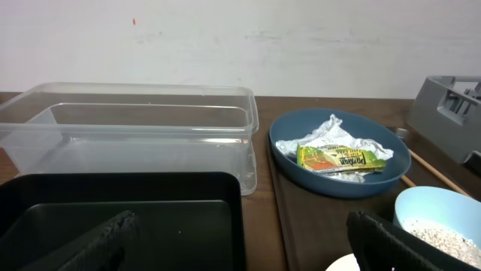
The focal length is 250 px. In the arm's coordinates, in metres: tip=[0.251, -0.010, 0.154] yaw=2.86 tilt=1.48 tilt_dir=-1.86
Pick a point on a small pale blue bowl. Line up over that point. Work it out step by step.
Small pale blue bowl: pixel (437, 204)
Going straight down, the gripper lands: below the image
Offset right in the image ≈ 0.238 m
Offset up in the image ≈ 0.138 m
Image right, in the arm's axes = (cos(yaw), sin(yaw)) = (cos(2.86), sin(2.86)) = (-0.961, 0.278)
Image up, in the arm's axes = (-sin(yaw), cos(yaw)) = (-0.278, -0.961)
Move = offset right × image right + offset up × image up = 0.238 × (-0.961, 0.278) + 0.138 × (-0.278, -0.961) = (-0.267, -0.066) m
Target = tip + move = (0.251, -0.010) + (-0.267, -0.066) = (-0.016, -0.076) m
Length of the move = √((-0.267)² + (-0.066)²) = 0.275 m
Lined up already (within 0.02 m)? 0.275 ≥ 0.02, so no
